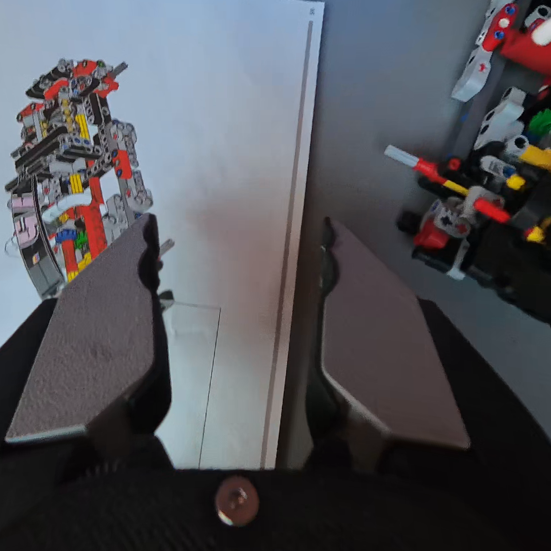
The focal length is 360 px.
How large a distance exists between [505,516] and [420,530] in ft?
0.051

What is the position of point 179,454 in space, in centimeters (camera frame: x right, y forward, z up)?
(-4.4, 16.1, -7.8)

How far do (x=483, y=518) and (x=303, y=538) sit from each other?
0.089 feet

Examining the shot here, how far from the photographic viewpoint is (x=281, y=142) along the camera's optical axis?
181 millimetres

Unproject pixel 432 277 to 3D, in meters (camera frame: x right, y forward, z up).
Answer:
(0.078, 0.191, 0.000)

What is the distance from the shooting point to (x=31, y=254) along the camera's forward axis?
0.514 feet

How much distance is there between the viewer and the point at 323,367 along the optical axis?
76 mm

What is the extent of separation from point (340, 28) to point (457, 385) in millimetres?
199

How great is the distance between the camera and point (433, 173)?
0.176 m

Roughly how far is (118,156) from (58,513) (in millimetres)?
159

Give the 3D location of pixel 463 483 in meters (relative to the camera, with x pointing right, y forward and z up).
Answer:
(0.028, 0.061, -0.032)

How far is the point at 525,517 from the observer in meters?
0.058

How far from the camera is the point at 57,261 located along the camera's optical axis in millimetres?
158

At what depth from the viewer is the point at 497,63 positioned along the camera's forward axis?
0.631 feet

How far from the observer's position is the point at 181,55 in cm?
17.7

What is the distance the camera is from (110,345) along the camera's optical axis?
0.248ft
